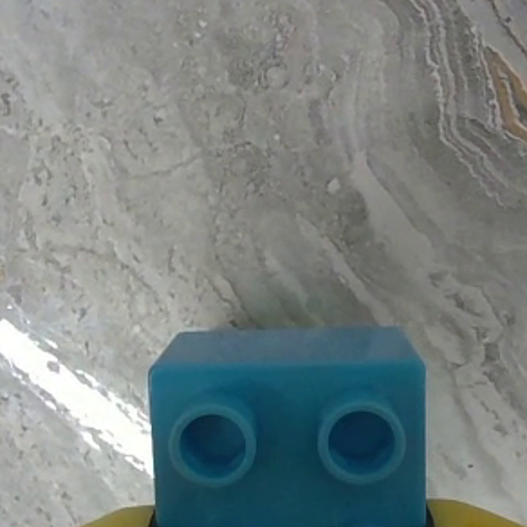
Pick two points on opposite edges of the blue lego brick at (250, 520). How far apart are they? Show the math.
True span ≈ 3.2 cm
Edge pixels: (154, 523), (427, 517)
Apparent span = √((427 − 154)² + (523 − 517)²) = 273 px
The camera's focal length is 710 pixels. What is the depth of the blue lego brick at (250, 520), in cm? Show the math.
Depth = focal length × true span ÷ apparent span = 710 × 3.2 ÷ 273 = 8.3 cm
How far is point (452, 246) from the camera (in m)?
0.141
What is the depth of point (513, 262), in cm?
14.0
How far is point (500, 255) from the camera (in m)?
0.140
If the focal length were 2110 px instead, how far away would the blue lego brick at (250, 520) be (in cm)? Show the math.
Depth = focal length × true span ÷ apparent span = 2110 × 3.2 ÷ 273 = 24.7 cm
